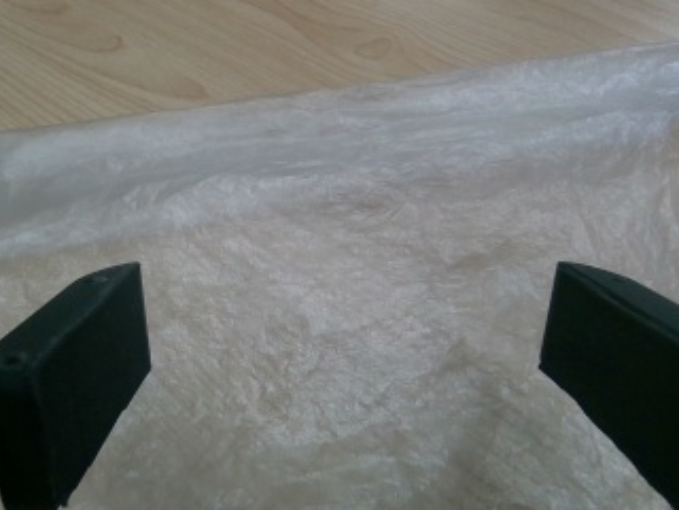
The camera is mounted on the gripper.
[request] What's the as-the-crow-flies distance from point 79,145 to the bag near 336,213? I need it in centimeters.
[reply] 9.9 cm
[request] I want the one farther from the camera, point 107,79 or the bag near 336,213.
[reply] point 107,79
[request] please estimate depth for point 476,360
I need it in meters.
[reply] 0.126 m
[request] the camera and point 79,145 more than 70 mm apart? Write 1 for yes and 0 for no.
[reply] 1
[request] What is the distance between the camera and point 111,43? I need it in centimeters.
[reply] 18.8 cm
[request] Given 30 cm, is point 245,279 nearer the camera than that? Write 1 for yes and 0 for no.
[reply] 1
